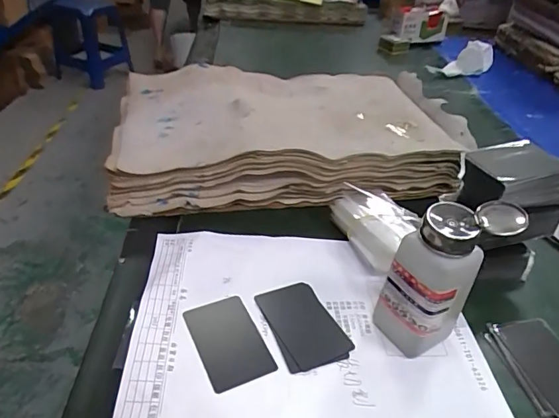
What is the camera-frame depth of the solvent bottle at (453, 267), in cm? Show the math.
Edge pixels: (514, 204), (404, 355)
True size parallel to the image plane ≈ 15.2 cm
Apparent size = √((514 − 404)² + (355 − 204)²) = 187 px
Focal length ≈ 450 px
Depth = focal length × true size / apparent size = 450 × 15.2 / 187 = 36.6 cm
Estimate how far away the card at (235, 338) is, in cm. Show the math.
Edge pixels: (211, 302), (245, 383)
True size parallel to the image plane ≈ 7.5 cm
Apparent size = √((245 − 211)² + (383 − 302)²) = 88 px
Depth = focal length × true size / apparent size = 450 × 7.5 / 88 = 38.4 cm
